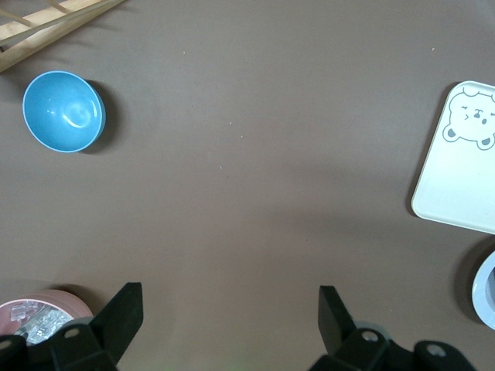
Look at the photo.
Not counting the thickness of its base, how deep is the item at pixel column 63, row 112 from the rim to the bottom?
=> 3.8 cm
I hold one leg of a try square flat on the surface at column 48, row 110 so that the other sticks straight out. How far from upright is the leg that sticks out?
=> 41°
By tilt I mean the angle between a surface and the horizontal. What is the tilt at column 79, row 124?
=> 5°
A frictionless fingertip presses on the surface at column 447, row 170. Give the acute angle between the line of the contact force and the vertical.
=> 1°
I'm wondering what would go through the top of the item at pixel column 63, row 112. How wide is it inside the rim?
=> 12.5 cm
